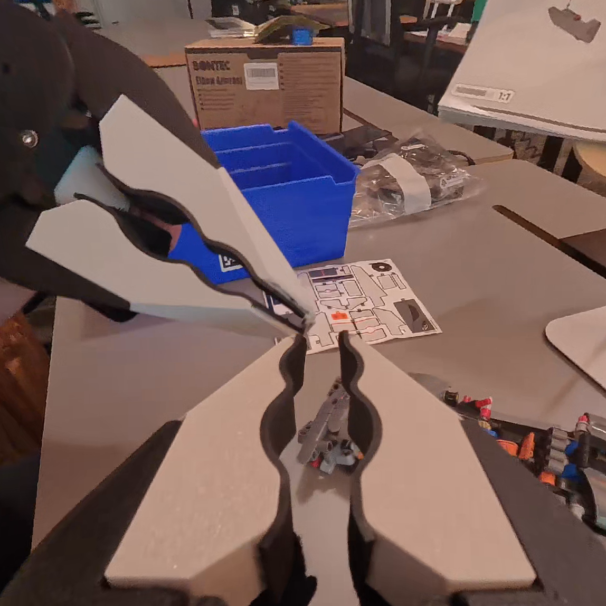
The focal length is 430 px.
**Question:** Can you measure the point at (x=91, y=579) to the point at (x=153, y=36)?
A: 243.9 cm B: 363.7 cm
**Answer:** A: 243.9 cm

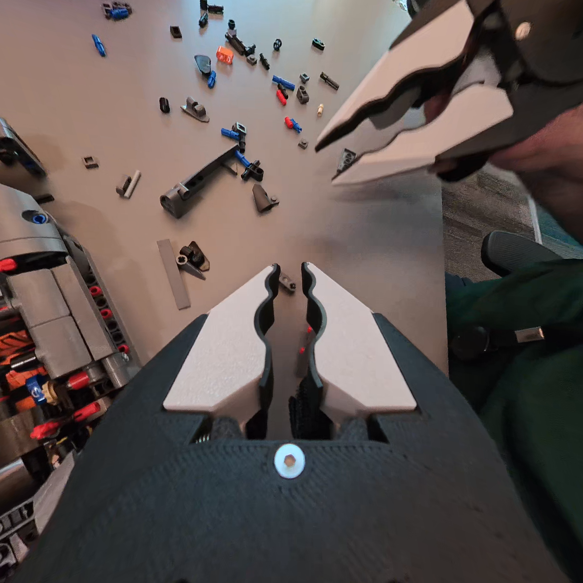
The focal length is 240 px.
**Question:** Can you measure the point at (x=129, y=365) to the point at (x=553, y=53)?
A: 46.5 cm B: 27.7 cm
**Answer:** B: 27.7 cm

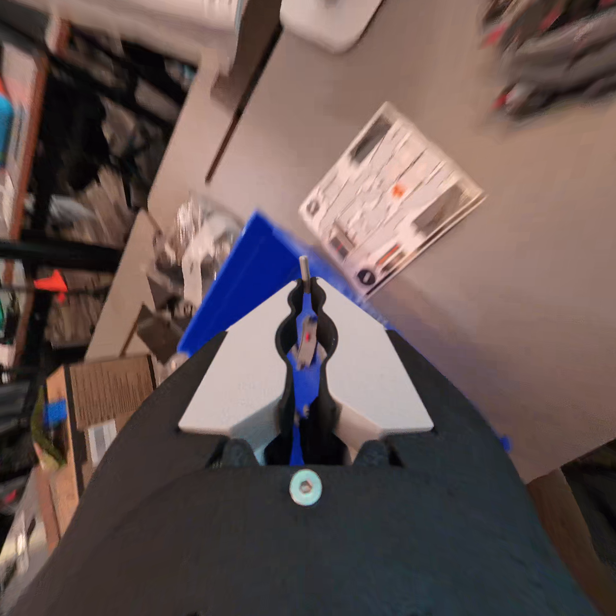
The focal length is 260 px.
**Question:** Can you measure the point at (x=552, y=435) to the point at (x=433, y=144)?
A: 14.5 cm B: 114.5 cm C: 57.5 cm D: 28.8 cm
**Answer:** D: 28.8 cm

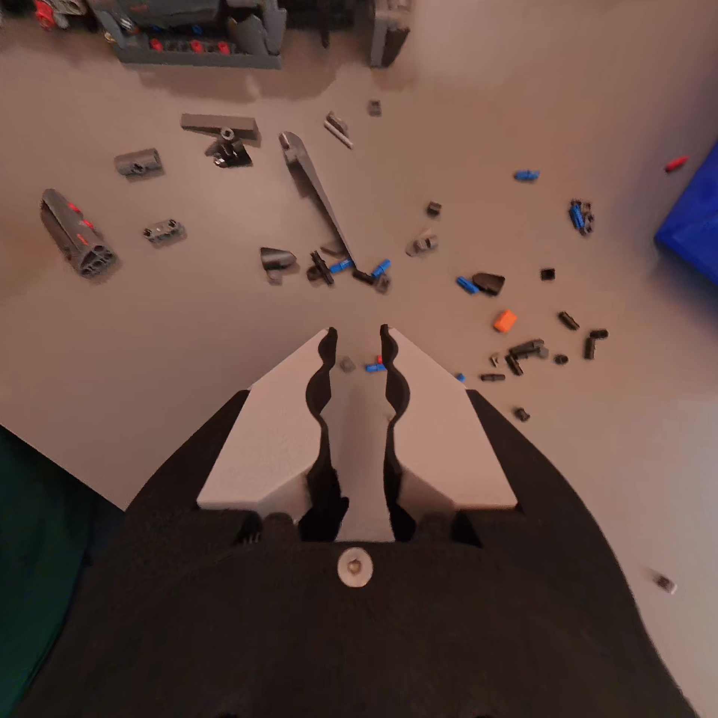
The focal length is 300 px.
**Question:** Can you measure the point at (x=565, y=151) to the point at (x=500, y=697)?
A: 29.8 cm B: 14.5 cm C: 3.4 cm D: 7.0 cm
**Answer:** A: 29.8 cm

